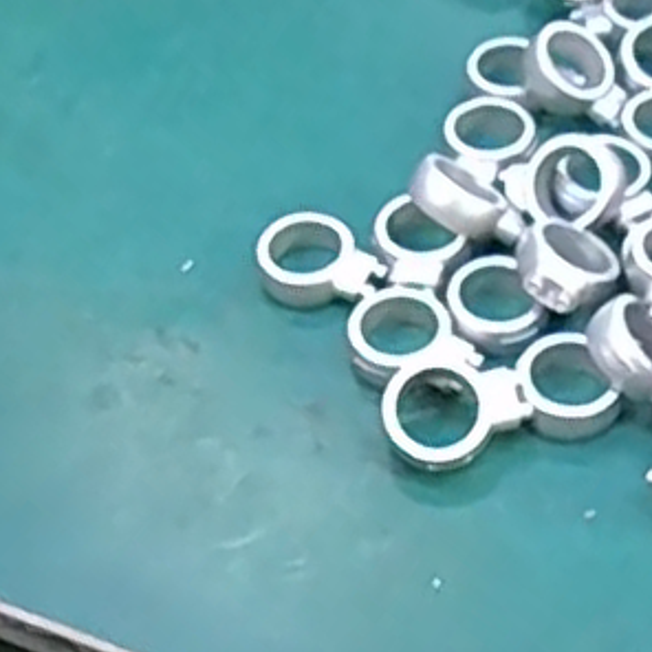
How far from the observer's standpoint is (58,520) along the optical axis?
0.309 meters

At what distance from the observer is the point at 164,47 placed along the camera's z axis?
16.59 inches

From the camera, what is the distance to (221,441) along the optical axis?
0.319 metres

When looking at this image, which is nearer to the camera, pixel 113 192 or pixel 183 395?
pixel 183 395

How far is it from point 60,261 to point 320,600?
0.127m

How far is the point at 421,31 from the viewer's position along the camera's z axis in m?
0.416

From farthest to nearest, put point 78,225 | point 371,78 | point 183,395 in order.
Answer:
point 371,78
point 78,225
point 183,395

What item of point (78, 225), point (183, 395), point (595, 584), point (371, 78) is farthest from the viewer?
point (371, 78)

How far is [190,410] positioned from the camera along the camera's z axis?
0.325 meters

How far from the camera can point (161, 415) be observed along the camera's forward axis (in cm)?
32.4

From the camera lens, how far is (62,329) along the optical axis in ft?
1.121

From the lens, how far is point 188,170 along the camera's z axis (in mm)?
383

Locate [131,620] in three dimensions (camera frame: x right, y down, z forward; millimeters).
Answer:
(-44, 66, 291)

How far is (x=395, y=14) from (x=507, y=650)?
0.739 ft

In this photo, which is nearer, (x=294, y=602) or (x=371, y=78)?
(x=294, y=602)

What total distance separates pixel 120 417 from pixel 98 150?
0.333ft

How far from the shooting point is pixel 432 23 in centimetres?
41.8

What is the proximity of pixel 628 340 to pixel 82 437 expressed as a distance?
0.439ft

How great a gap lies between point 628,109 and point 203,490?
6.43 inches

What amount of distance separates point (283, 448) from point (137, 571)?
46 millimetres

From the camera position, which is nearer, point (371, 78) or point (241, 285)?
point (241, 285)

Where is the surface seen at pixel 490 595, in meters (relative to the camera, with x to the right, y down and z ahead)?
(0.036, 0.059, 0.283)

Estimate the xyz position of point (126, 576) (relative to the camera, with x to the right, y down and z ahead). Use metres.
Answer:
(-0.046, 0.057, 0.298)
